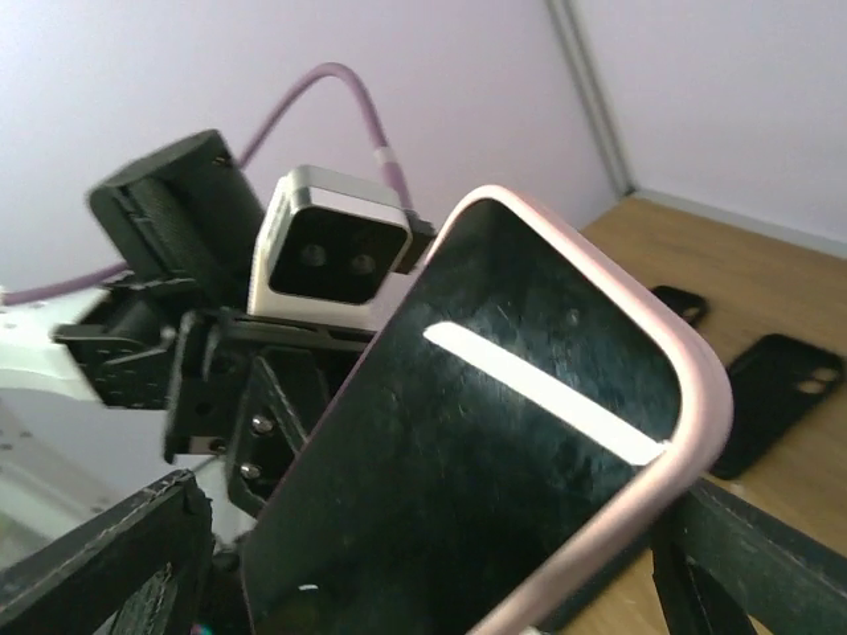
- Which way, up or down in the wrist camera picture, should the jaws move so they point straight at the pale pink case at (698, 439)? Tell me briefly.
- Move up in the image.
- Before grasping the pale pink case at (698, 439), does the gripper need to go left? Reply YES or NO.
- NO
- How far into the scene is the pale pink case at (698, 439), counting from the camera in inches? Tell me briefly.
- Close to 2.9 inches.
